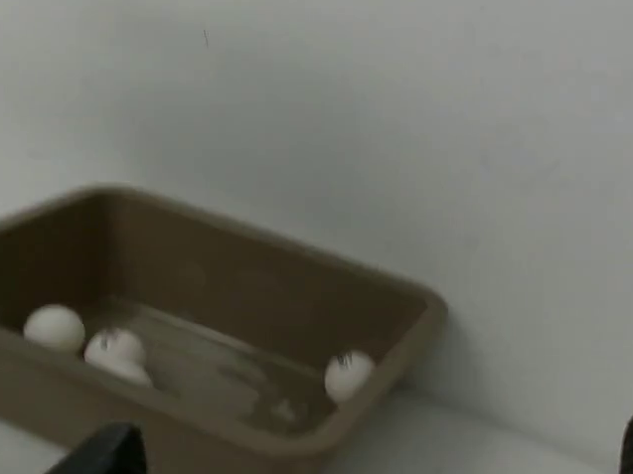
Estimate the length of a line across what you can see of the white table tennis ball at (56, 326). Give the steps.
True span ~ 3.9 cm
Edge pixels: (30, 316), (83, 337)
Span in pixels = sqrt((83 - 30)**2 + (337 - 316)**2) = 57 px
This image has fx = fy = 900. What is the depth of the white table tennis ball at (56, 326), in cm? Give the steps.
Depth = focal length * true span / span in pixels = 900 * 3.9 / 57 = 61.6 cm
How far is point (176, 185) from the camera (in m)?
0.703
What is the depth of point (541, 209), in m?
0.593
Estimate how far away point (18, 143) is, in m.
0.753
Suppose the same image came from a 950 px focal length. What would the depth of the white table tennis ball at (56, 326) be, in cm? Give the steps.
Depth = focal length * true span / span in pixels = 950 * 3.9 / 57 = 65.0 cm
